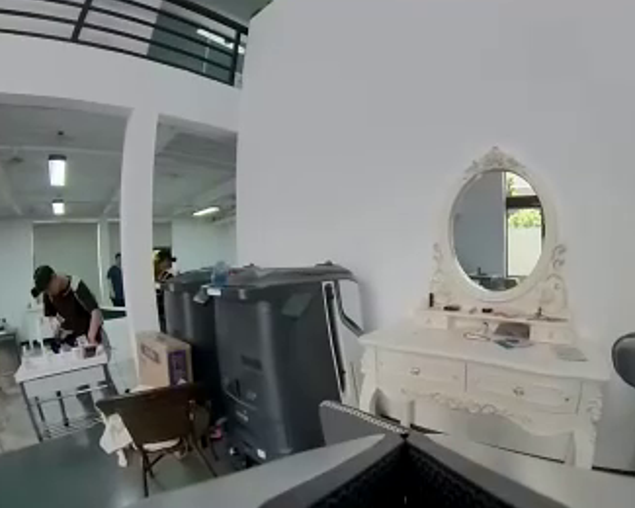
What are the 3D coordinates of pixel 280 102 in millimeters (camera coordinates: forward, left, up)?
(2360, 336, 1215)

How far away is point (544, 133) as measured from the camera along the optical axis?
101.1cm

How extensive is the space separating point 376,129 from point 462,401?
1.503 metres

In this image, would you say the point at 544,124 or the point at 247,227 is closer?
the point at 544,124

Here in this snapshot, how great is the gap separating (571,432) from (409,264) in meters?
1.089

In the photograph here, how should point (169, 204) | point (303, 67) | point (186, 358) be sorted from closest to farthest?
point (186, 358) → point (303, 67) → point (169, 204)

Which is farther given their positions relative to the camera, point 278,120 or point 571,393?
point 278,120

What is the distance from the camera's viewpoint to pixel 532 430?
693 millimetres

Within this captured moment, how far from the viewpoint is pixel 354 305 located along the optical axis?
4.983 feet

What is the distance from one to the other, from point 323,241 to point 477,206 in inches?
40.19

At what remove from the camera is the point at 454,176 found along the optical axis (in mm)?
1322

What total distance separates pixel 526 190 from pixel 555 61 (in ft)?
2.131

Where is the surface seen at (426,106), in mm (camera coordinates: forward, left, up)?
(1429, -535, 801)

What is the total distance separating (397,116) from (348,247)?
81.3 centimetres

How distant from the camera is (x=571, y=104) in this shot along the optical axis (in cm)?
91.8

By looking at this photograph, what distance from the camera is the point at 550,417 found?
2.150 feet

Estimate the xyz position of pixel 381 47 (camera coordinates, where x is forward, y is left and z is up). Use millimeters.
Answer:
(1651, -325, 1291)

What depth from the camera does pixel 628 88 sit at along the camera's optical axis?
735 mm

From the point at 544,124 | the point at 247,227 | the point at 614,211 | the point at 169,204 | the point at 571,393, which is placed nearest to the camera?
the point at 571,393

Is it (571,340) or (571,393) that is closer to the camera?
(571,393)

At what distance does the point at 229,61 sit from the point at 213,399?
3.111m

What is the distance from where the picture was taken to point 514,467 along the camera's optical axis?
55mm

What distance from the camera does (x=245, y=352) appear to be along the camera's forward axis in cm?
125.5
